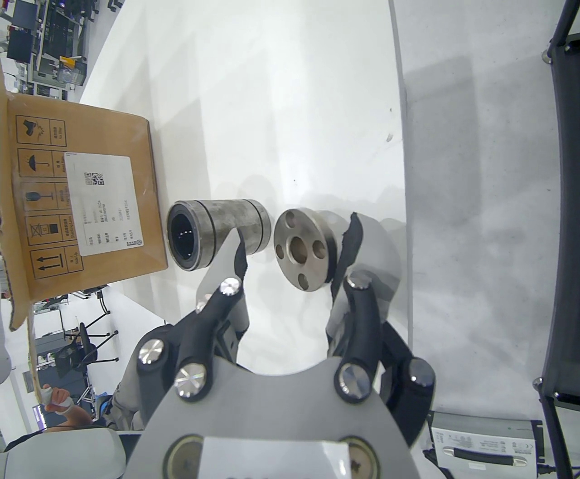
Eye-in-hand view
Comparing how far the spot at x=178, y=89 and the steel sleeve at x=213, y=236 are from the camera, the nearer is the steel sleeve at x=213, y=236.
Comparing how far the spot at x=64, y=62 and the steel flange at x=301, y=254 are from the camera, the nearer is the steel flange at x=301, y=254.
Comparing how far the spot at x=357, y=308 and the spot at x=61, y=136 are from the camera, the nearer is the spot at x=357, y=308.
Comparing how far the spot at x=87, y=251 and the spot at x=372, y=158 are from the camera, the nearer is the spot at x=372, y=158.
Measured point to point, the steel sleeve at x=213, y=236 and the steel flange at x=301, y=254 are 6 centimeters apart.
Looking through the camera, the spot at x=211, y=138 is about 23 centimeters away.
